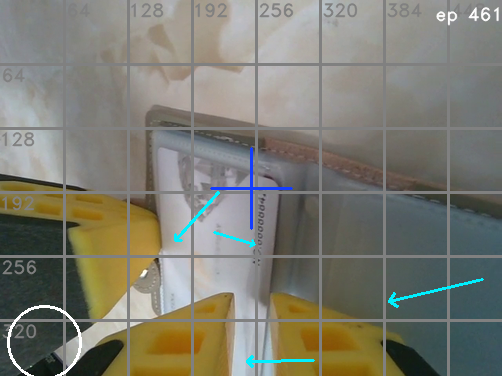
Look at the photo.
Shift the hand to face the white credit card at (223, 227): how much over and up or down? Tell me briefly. You'd go 1.0cm left and 1.7cm up.
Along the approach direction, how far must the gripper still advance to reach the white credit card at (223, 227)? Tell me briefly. Around 1.9cm to go.
